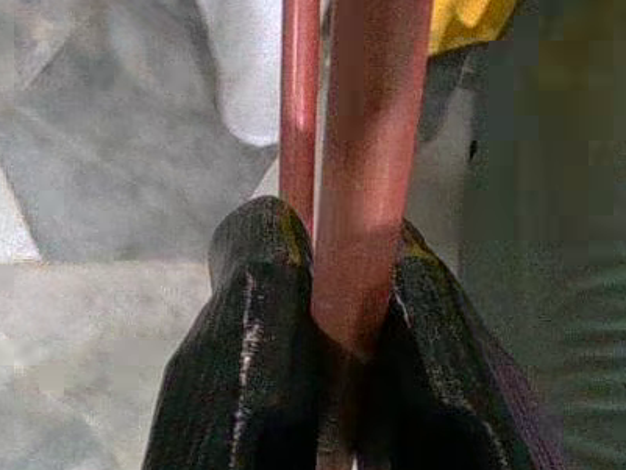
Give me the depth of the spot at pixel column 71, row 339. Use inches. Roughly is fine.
About 27 in
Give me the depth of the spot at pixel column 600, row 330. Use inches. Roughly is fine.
About 20 in
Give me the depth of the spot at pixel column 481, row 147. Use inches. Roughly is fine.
About 35 in
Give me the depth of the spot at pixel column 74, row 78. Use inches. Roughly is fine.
About 30 in
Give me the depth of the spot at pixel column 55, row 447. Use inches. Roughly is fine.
About 26 in
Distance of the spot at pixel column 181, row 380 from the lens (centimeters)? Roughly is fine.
About 6 cm
